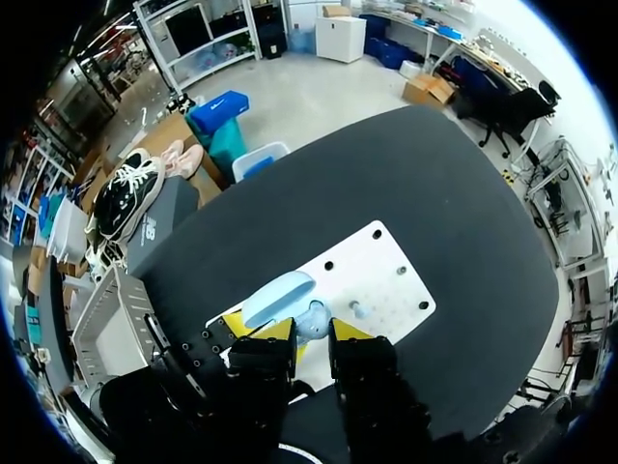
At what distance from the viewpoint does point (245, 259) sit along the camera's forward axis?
0.29 meters

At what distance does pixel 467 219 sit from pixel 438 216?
0.224 feet

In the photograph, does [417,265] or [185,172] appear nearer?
[417,265]

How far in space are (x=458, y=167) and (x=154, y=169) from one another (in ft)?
2.56

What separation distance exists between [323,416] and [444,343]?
20.8 centimetres

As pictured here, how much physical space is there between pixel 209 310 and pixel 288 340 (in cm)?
23.8

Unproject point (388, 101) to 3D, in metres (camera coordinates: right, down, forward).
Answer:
(0.683, -1.276, 1.434)

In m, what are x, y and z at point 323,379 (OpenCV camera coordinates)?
(0.013, 0.180, 0.225)

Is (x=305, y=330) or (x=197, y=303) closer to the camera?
(x=305, y=330)

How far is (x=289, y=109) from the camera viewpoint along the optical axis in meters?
1.44

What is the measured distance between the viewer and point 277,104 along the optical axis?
1.47 meters

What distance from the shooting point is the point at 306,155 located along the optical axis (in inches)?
13.23

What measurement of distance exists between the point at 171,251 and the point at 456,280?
479mm

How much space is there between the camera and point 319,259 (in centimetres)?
27.2

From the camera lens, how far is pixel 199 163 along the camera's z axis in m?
0.64

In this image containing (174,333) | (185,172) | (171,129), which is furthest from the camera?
(171,129)

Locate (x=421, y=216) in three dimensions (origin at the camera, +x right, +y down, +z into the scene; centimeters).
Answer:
(17.3, -4.3, 29.2)

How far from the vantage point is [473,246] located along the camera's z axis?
27.3cm

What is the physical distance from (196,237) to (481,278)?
1.606 feet

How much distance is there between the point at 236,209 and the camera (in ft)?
1.02

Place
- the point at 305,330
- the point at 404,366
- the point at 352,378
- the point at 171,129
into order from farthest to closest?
the point at 171,129 → the point at 404,366 → the point at 305,330 → the point at 352,378

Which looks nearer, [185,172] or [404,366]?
[404,366]

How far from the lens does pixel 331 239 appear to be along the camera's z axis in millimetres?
288
